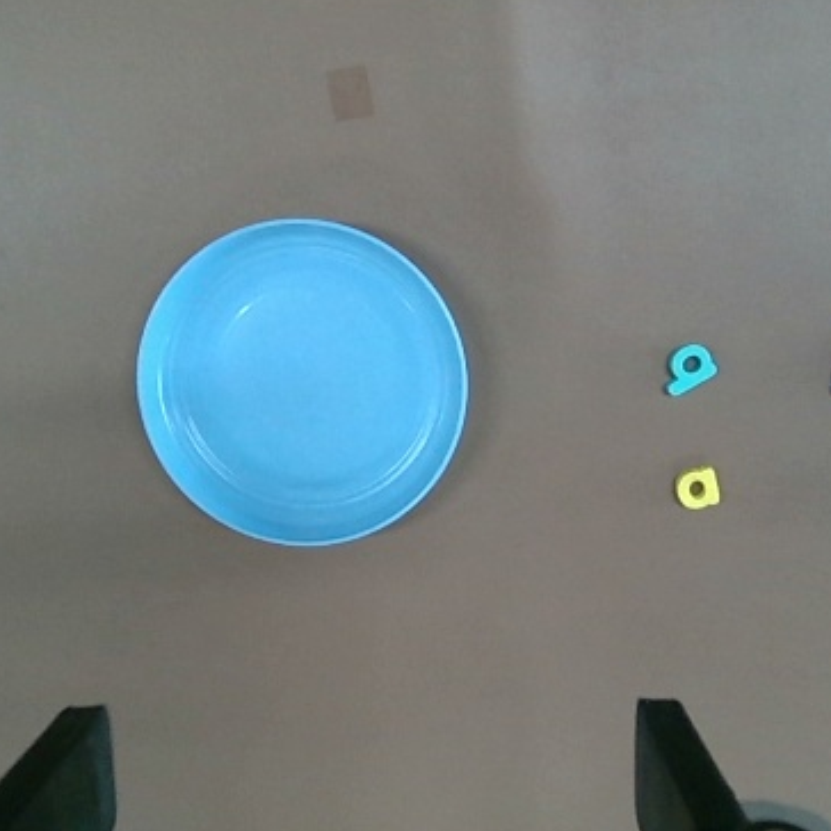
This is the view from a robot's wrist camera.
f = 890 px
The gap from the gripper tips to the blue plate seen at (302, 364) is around 396 mm.
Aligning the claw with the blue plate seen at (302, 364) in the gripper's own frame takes 72 mm to the left and 41 mm up.
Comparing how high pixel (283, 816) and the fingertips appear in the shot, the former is lower.
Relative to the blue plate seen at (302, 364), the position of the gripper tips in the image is lower.
